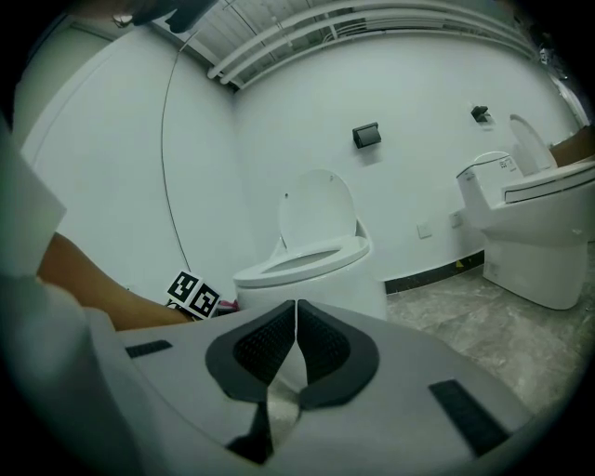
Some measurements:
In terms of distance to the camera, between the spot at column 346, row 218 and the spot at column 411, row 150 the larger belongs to the spot at column 411, row 150.
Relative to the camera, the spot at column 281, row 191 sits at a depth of 109 cm.
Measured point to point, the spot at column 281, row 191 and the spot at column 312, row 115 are 70 cm apart.
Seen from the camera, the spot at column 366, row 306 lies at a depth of 22 cm.
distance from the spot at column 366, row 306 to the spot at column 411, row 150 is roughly 105 cm
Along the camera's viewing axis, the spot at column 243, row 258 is 107 cm out.
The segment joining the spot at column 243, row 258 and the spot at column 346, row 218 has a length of 85 cm.
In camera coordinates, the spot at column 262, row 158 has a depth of 115 cm.
